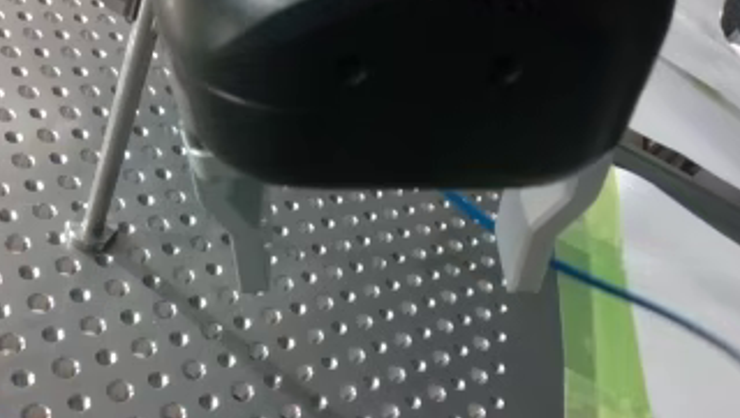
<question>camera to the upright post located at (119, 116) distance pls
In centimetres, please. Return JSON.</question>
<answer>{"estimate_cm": 23.8}</answer>
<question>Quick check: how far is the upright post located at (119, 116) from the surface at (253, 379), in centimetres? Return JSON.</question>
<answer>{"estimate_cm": 11.0}</answer>
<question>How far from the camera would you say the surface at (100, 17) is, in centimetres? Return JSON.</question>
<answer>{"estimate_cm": 38.0}</answer>
